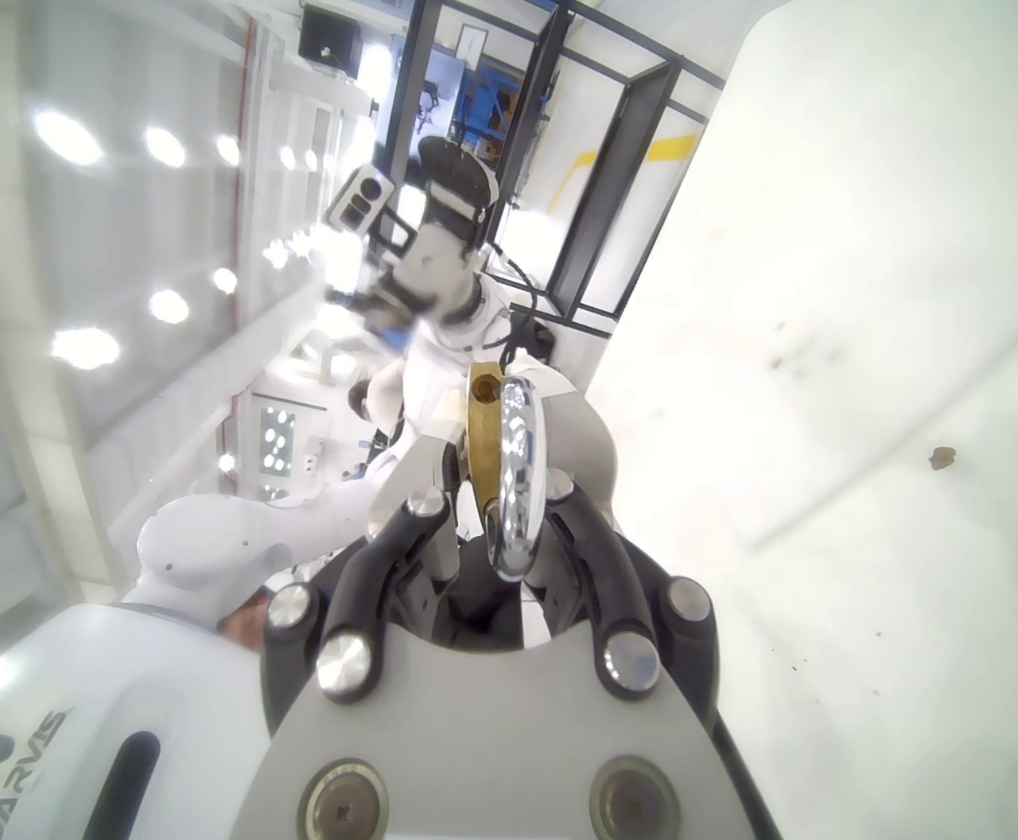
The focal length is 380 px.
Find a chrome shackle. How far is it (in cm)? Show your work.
Pixel: (518, 468)
Edges: (515, 579), (528, 379)
Span in pixels = sqrt((528 - 515)^2 + (579 - 379)^2) = 200 px
Physical span ≈ 4.5 cm
Distance = focal length * physical span / span in pixels = 380 * 4.5 / 200 = 8.6 cm
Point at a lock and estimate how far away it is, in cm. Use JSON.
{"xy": [481, 434], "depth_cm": 10.2}
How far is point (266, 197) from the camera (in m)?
4.432
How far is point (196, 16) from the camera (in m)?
2.935
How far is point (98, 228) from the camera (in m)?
2.755
